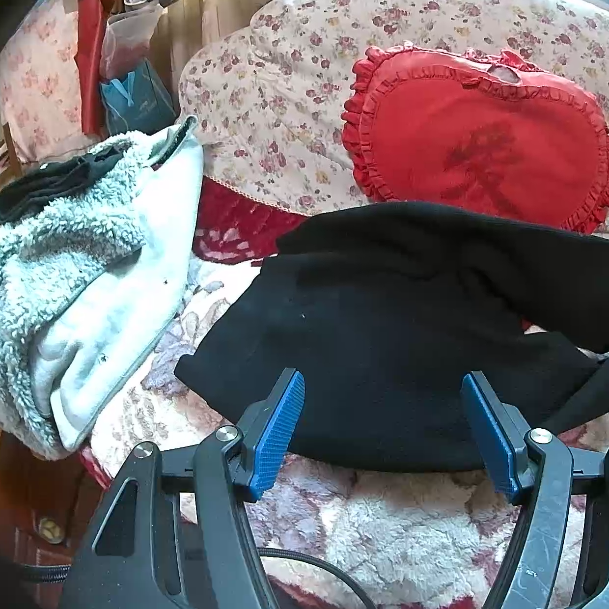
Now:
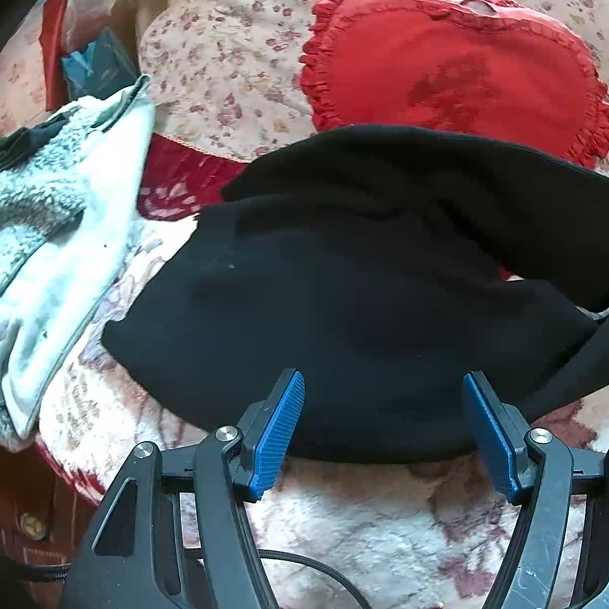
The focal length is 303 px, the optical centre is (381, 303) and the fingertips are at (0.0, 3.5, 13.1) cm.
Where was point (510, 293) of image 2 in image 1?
[528, 345]
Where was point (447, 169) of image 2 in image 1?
[475, 241]
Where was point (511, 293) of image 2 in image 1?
[529, 345]
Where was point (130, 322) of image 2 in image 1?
[200, 357]
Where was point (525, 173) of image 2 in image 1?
[544, 248]
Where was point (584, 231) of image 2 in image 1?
[591, 288]
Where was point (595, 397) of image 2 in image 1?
[597, 423]
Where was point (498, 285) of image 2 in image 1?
[519, 339]
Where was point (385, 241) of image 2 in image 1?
[427, 299]
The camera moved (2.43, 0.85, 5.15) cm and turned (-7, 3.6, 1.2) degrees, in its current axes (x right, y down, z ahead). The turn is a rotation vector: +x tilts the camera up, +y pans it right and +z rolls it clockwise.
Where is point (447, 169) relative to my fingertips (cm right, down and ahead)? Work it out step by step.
Same point in image 1: (475, 241)
Lens distortion: too large to triangulate
Depth by eye ~ 18.1 cm
Right of the camera ~ 4.3 cm
Down from the camera ~ -8.7 cm
Offset = (right, down, depth) - fingertips = (4.3, -8.7, 18.1) - (0.0, 3.5, 13.1) = (4.3, -12.2, 5.0) cm
If I closed now, would that point be between the fingertips? no
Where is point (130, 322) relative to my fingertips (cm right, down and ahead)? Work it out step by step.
Same point in image 1: (200, 357)
Lens distortion: too large to triangulate
Depth by eye ~ 16.5 cm
Right of the camera ~ -18.5 cm
Down from the camera ~ 1.4 cm
Offset = (right, down, depth) - fingertips = (-18.5, 1.4, 16.5) - (0.0, 3.5, 13.1) = (-18.5, -2.1, 3.4) cm
If I closed now, would that point be between the fingertips? no
